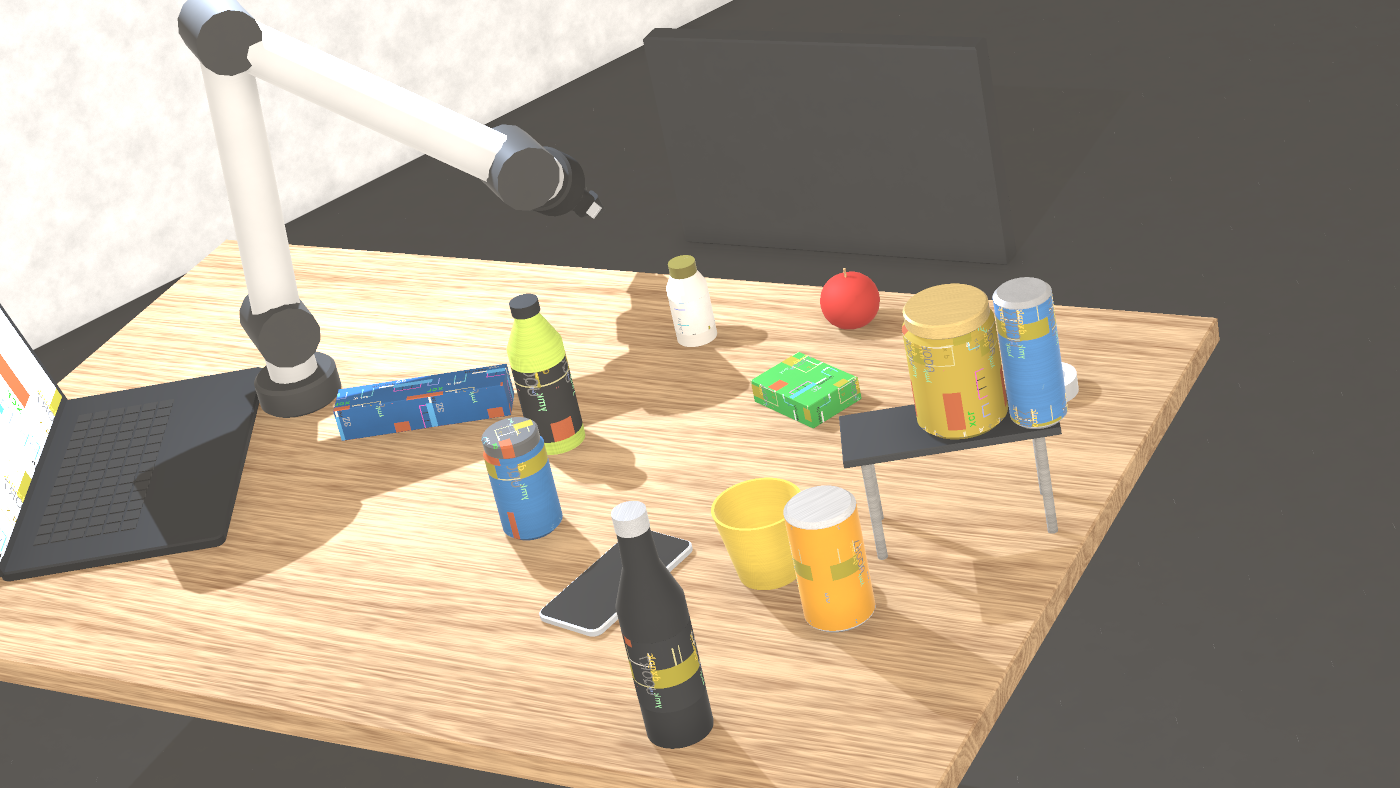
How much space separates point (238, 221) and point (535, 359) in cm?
38.2

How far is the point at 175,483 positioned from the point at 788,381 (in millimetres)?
666

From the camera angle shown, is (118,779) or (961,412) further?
(118,779)

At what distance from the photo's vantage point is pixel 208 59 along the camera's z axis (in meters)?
2.740

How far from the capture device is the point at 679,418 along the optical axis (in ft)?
9.168

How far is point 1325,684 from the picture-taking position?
3686 millimetres

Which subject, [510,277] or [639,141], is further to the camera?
[639,141]

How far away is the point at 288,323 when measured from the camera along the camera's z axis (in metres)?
2.899

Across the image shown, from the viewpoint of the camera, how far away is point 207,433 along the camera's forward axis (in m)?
2.930

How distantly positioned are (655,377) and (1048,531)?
1.821 feet

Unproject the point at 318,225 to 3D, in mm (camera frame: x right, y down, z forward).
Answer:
(-793, -350, 5547)

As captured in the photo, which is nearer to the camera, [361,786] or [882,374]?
[882,374]

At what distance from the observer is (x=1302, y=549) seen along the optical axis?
3960 mm

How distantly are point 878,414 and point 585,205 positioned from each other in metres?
0.579

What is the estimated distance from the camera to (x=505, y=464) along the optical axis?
2597mm

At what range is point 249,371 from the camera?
303.5 cm

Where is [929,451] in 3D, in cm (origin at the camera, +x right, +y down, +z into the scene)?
(21.0, 5.3, 244.1)
